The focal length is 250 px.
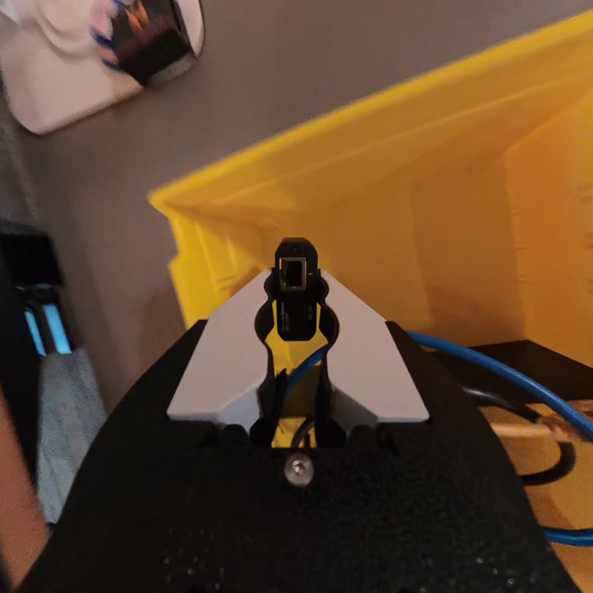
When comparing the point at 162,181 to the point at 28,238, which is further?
the point at 28,238

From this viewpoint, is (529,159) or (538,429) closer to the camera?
(538,429)

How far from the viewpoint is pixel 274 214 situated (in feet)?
0.622

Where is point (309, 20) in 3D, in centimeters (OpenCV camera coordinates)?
(1.0, -20.4, 18.4)

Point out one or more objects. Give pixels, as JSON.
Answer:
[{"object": "blue cord", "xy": [506, 370]}]

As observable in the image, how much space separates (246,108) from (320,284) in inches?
7.09

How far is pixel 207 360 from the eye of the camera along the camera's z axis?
78 mm

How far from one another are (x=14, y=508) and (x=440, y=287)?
1.374ft

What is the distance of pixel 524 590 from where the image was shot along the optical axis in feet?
0.120

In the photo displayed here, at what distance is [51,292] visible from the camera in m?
0.371

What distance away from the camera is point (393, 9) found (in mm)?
171

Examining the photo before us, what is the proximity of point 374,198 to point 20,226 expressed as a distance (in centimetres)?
42.1

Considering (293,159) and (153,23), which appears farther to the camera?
(153,23)

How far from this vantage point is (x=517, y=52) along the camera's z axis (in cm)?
8.2

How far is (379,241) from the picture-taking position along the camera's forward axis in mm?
197

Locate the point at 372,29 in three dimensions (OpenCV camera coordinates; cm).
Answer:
(5.4, -18.9, 17.6)

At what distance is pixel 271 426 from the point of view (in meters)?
0.143

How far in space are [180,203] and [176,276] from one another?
1.55 inches
